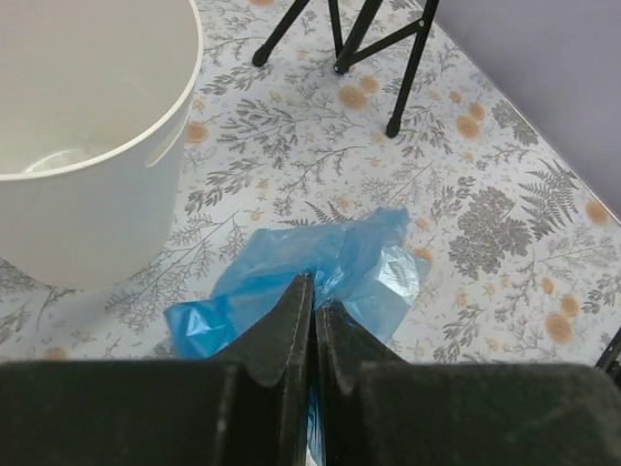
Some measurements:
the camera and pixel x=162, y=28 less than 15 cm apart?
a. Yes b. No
b

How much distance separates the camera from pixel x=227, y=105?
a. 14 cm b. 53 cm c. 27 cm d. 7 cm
b

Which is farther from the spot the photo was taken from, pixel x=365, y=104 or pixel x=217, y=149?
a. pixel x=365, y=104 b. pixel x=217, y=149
a

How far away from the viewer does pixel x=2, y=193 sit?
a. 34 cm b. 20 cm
b

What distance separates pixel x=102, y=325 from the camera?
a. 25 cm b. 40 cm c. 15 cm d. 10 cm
b

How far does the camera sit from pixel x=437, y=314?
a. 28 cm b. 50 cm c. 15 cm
b

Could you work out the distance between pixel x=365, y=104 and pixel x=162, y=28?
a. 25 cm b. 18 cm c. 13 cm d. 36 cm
d

